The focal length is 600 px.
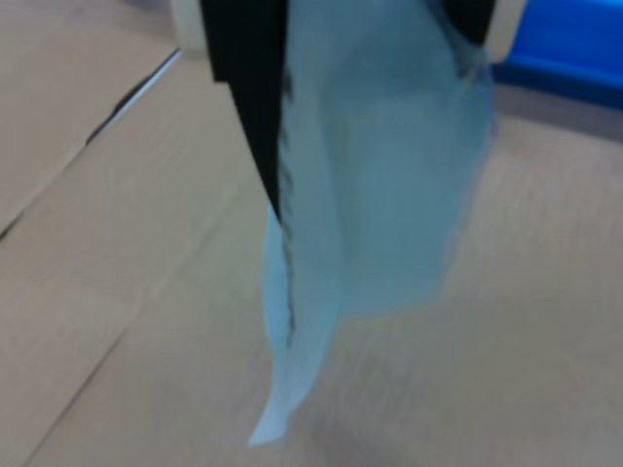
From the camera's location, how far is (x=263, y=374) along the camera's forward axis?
0.686ft

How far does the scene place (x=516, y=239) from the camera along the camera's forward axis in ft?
0.775

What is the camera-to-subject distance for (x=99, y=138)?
28.4 centimetres

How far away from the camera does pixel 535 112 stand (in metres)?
0.278

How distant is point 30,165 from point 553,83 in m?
0.245

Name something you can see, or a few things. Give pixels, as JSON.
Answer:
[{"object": "pale crinkled cotton packet", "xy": [380, 194]}]

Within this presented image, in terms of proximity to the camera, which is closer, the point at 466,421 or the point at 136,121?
the point at 466,421

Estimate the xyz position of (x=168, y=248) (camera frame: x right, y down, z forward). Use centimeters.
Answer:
(-5.9, 0.7, 24.4)

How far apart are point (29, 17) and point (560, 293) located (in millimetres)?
317

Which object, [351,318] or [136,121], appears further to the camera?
[136,121]

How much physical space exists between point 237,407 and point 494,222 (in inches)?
4.83

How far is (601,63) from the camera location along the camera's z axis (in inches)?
11.23

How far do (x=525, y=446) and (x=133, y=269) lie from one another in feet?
0.508

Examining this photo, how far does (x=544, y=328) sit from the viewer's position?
0.699ft

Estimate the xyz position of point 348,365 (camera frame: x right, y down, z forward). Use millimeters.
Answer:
(12, 46, 209)

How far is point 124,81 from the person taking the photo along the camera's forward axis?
1.012 ft

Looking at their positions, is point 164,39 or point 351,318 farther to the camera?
point 164,39

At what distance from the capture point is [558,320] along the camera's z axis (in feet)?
0.703
